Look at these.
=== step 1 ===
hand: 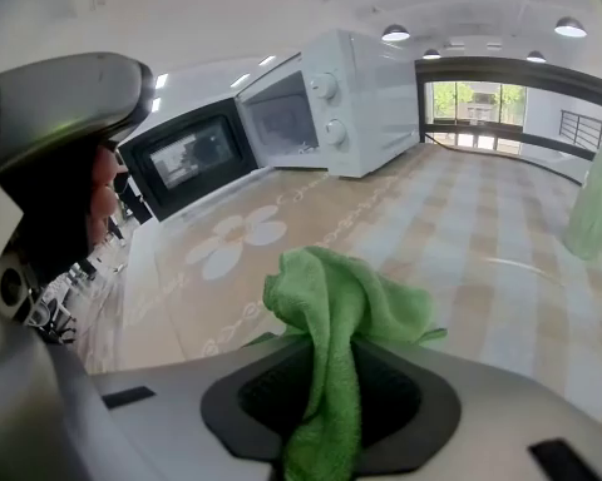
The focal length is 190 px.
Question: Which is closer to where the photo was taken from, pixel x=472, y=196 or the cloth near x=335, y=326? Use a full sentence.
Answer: Of pixel x=472, y=196 and the cloth near x=335, y=326, the one in front from the camera's view is the cloth near x=335, y=326.

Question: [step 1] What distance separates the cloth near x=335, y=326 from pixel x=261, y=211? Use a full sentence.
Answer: Between the cloth near x=335, y=326 and pixel x=261, y=211, the distance is 0.294 m.

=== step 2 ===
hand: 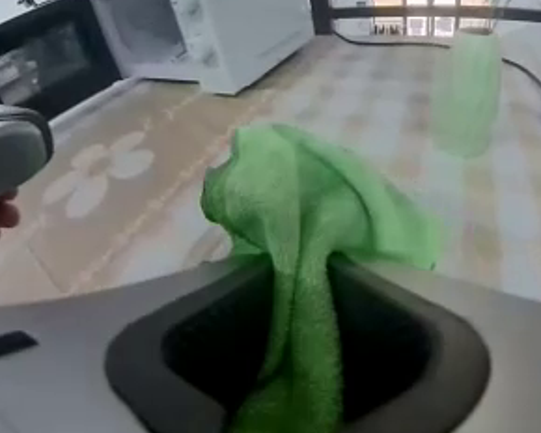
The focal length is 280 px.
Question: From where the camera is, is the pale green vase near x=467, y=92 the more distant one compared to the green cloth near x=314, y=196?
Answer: Yes.

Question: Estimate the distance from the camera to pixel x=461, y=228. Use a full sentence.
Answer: From the viewpoint of this photo, pixel x=461, y=228 is 0.203 m away.

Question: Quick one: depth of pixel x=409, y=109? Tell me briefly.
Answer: The distance from the camera to pixel x=409, y=109 is 0.316 m.

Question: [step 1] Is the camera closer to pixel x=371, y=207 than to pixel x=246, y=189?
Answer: Yes.

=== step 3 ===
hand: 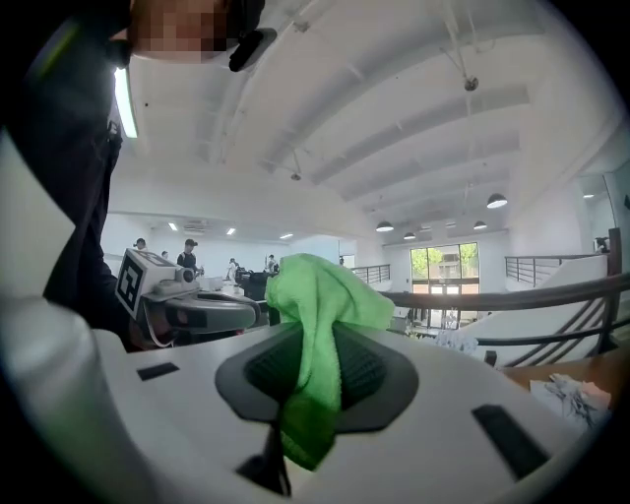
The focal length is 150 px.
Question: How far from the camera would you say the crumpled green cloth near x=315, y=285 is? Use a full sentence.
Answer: The crumpled green cloth near x=315, y=285 has a depth from the camera of 0.105 m.

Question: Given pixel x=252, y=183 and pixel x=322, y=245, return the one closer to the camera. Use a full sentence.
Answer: Comparing pixel x=252, y=183 and pixel x=322, y=245, the smaller distance from the camera belongs to pixel x=252, y=183.

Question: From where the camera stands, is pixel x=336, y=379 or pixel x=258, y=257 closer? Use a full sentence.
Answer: Comparing how far pixel x=336, y=379 and pixel x=258, y=257 are from the camera, the nearer is pixel x=336, y=379.

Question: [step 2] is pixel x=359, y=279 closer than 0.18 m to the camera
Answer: Yes.

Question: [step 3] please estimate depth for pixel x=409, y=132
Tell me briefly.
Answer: The image puts pixel x=409, y=132 at a depth of 2.063 m.

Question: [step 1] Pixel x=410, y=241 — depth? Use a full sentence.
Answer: The estimated depth of pixel x=410, y=241 from the camera is 0.181 m.

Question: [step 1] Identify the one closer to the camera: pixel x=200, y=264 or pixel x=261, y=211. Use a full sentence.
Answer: Pixel x=200, y=264 and pixel x=261, y=211 differ in depth, and the closer of them is pixel x=200, y=264.

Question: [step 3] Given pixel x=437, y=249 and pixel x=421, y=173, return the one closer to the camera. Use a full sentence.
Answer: Out of pixel x=437, y=249 and pixel x=421, y=173, closest to the camera is pixel x=421, y=173.

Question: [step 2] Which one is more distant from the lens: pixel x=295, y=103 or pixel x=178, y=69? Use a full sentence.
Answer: Between pixel x=178, y=69 and pixel x=295, y=103, the one that lies farther from the camera is pixel x=178, y=69.

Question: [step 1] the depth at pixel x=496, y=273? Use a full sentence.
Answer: As far as I can tell, pixel x=496, y=273 is 0.113 m from the camera.

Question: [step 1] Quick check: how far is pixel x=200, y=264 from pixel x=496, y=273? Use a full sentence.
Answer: The real-world distance between pixel x=200, y=264 and pixel x=496, y=273 is approximately 0.360 m.

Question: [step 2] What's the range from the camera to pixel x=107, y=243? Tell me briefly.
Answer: Pixel x=107, y=243 lies at roughly 0.285 m from the camera.

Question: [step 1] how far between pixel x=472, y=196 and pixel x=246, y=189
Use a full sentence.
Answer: A string stretched from pixel x=472, y=196 to pixel x=246, y=189 would measure 0.501 m.

